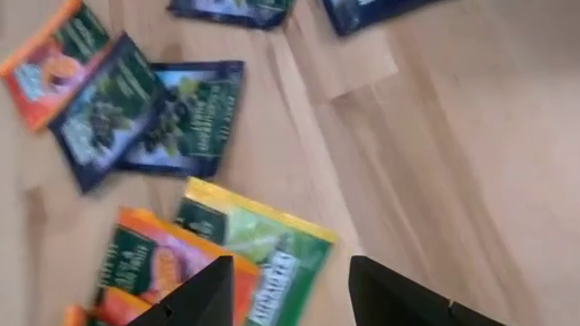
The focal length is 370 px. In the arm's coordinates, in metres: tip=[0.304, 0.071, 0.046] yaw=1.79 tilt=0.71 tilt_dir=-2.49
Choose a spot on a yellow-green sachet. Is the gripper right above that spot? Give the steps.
Yellow-green sachet: pixel (268, 265)
Spot straight below the gripper: (331, 282)
Gap right in the picture ~ -0.026 m
Gap up in the picture ~ 0.007 m
Picture right, in the arm's axes = (cos(yaw), sin(yaw)) = (cos(1.79), sin(1.79)) = (-0.217, 0.976)
Picture up, in the arm's axes = (-sin(yaw), cos(yaw)) = (-0.976, -0.217)
Move = gap right * picture right + gap up * picture up = -0.026 * (-0.217, 0.976) + 0.007 * (-0.976, -0.217) = (-0.001, -0.027) m
Goal = tip + move = (0.304, 0.071) + (-0.001, -0.027) = (0.303, 0.044) m
Distance to move = sqrt((-0.001)**2 + (-0.027)**2) = 0.027 m
Lined up (within 0.02 m)? 0.027 >= 0.02, so no
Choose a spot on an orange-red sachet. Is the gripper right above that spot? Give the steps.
Orange-red sachet: pixel (156, 269)
Spot straight below the gripper: (331, 282)
Gap right in the picture ~ -0.079 m
Gap up in the picture ~ 0.006 m
Picture right, in the arm's axes = (cos(yaw), sin(yaw)) = (cos(1.79), sin(1.79)) = (-0.217, 0.976)
Picture up, in the arm's axes = (-sin(yaw), cos(yaw)) = (-0.976, -0.217)
Move = gap right * picture right + gap up * picture up = -0.079 * (-0.217, 0.976) + 0.006 * (-0.976, -0.217) = (0.011, -0.078) m
Goal = tip + move = (0.304, 0.071) + (0.011, -0.078) = (0.315, -0.007) m
Distance to move = sqrt(0.011**2 + (-0.078)**2) = 0.079 m
Lined up (within 0.02 m)? 0.079 >= 0.02, so no
